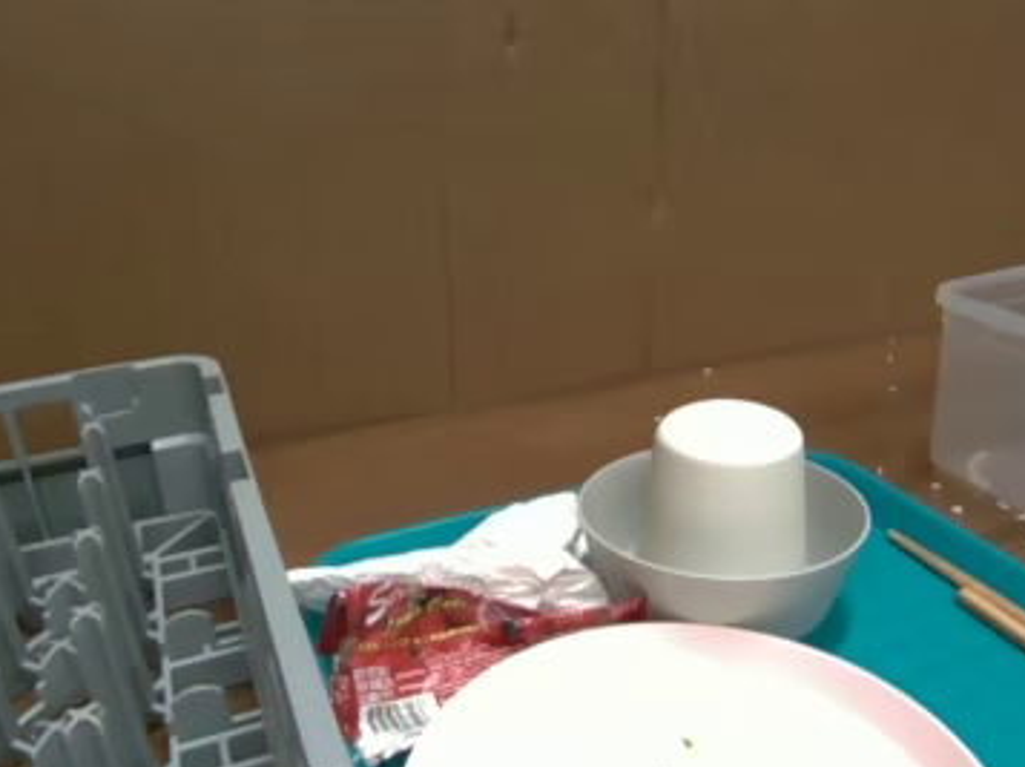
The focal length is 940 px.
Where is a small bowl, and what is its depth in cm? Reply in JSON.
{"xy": [773, 604], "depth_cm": 35.4}
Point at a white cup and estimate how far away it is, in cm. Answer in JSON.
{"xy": [722, 507], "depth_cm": 36.1}
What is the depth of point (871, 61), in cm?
60.7
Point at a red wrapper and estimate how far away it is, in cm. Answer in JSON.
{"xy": [409, 636], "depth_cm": 35.7}
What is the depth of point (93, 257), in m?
0.542
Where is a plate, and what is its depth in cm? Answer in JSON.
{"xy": [690, 745], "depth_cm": 32.6}
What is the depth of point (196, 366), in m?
0.463
